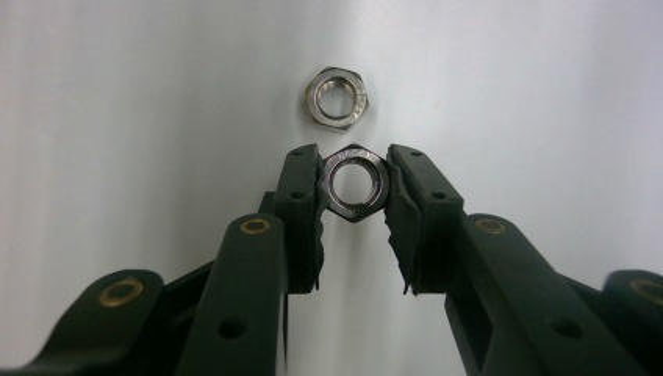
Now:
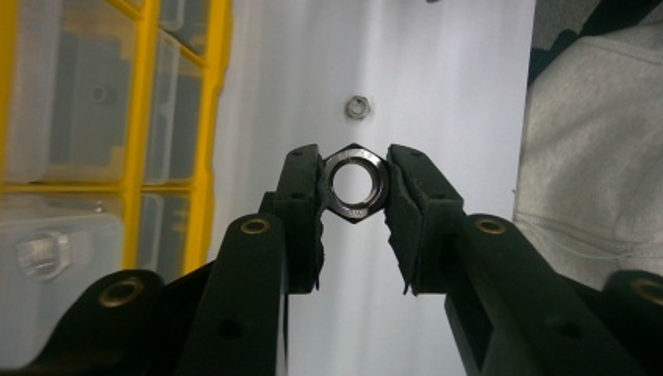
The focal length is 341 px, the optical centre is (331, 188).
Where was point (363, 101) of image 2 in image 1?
[351, 80]
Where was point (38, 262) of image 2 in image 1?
out of view
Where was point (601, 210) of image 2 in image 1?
out of view
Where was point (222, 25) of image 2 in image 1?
out of view
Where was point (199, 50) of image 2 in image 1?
out of view
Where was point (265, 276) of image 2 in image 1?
on the gripper
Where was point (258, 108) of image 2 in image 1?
[71, 83]
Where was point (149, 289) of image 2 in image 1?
on the gripper
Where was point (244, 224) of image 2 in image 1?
on the gripper
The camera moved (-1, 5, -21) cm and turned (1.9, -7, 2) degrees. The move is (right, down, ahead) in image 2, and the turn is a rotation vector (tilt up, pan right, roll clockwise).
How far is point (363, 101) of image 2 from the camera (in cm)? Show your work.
Match in image 1: (351, 80)
Lens distortion: small
With the camera's turn undone = (351, 80) rotated by (-1.9, 7, -2) degrees = (389, 90)
Parallax in x = 389 - 363 = 26 px
Pixels from centre = 389 - 331 = 58 px
Depth = (focal length * move right - pixels from centre * move ahead) / parallax = (341 * (-1) - 58 * (-21)) / 26 = (-341 - (-1218)) / 26 = 877 / 26 = 33.7 cm
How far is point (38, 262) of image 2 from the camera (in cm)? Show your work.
Match in image 1: out of view, so can't triangulate
Depth by eye ≈ 18.2 cm
